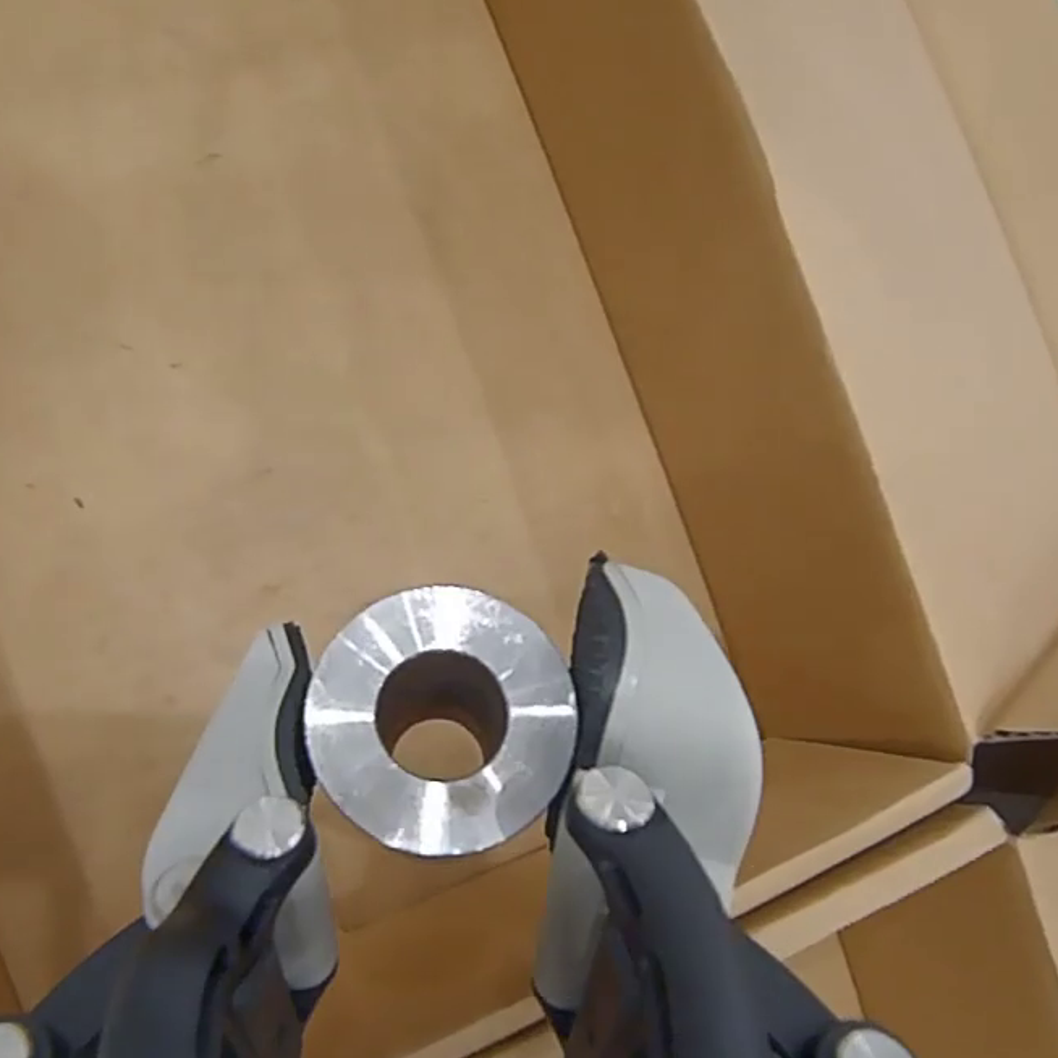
need width of the metal cylinder at pixel x=440, y=651
Roughly 3.8cm
